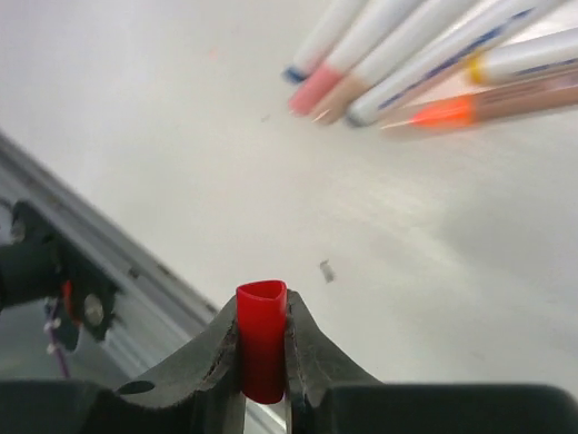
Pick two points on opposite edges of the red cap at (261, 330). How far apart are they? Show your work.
Actual size ~ 3.2 cm
Edge pixels: (261, 282), (261, 403)
Size in pixels = 403 - 282 = 121 px
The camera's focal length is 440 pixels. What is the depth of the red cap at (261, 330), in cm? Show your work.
Depth = focal length * actual size / size in pixels = 440 * 3.2 / 121 = 11.6 cm
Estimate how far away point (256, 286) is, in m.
0.122
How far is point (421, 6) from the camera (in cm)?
17.7
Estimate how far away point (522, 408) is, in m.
0.033
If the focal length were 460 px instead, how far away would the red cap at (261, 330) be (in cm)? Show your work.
Depth = focal length * actual size / size in pixels = 460 * 3.2 / 121 = 12.2 cm
